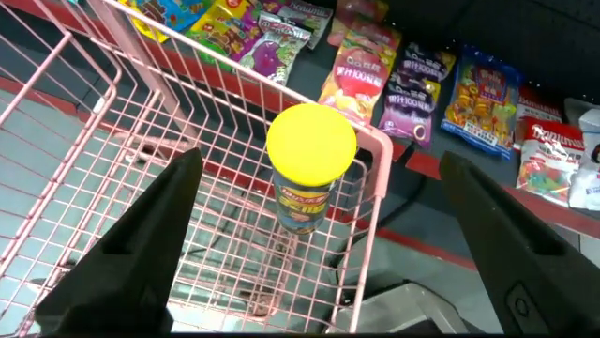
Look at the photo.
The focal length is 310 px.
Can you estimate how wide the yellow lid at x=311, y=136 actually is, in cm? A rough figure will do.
7cm
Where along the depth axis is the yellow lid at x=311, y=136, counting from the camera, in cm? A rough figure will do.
24cm
